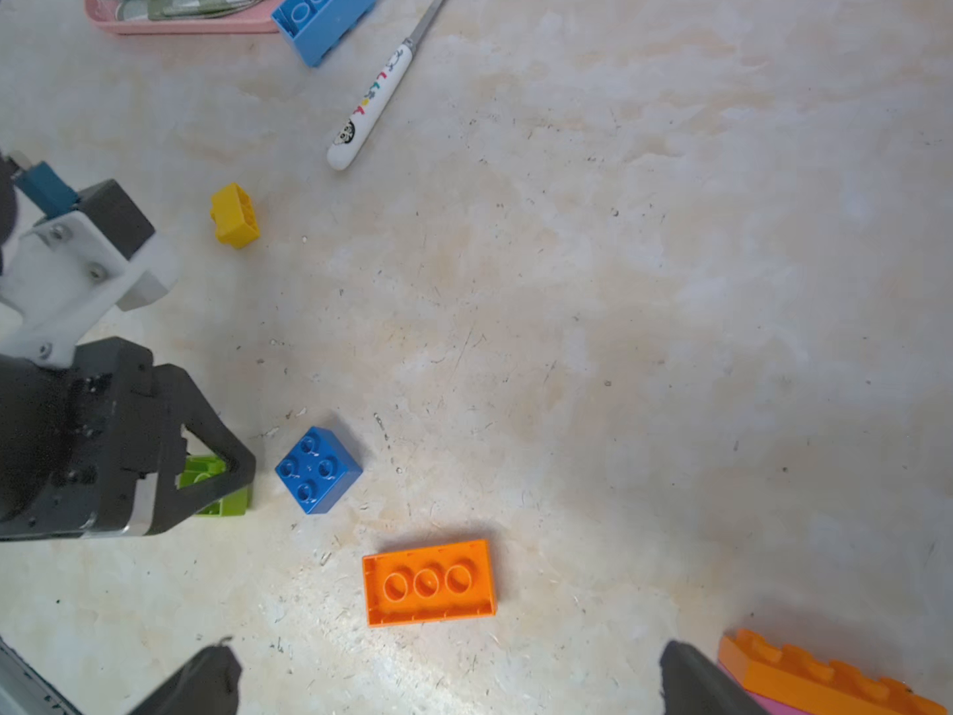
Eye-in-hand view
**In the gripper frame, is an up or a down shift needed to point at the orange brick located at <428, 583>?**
down

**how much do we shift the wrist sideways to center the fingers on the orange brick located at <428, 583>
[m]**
0.012 to the left

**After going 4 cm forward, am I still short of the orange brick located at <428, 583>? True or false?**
True

